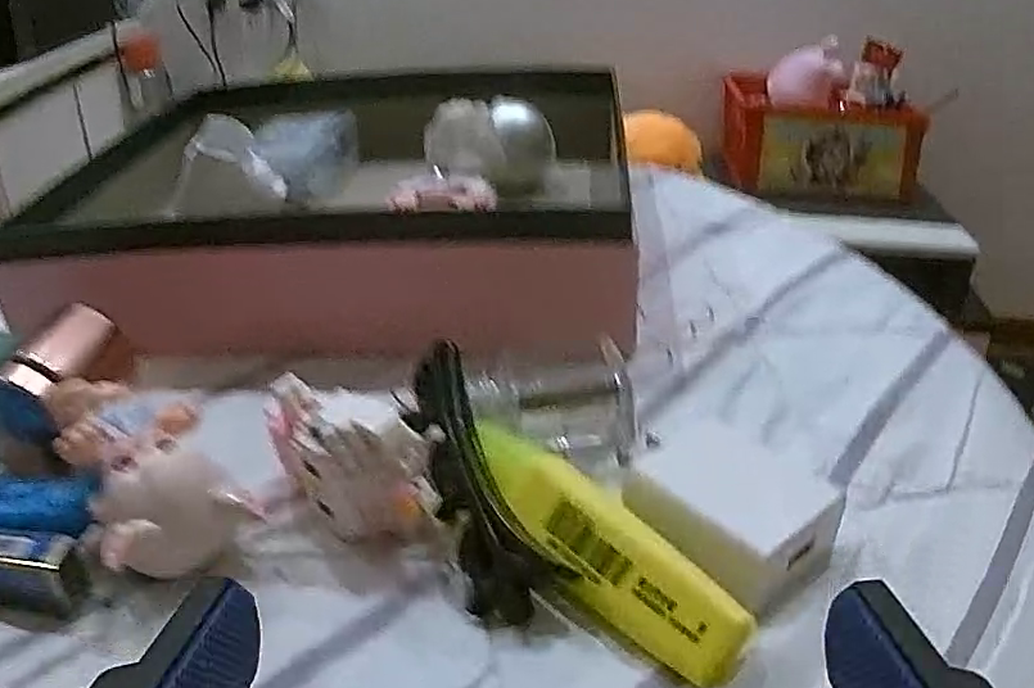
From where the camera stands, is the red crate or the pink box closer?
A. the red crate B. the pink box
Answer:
B
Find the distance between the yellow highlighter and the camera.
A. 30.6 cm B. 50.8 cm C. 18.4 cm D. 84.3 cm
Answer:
C
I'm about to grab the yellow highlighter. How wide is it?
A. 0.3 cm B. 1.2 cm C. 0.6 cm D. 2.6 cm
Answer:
D
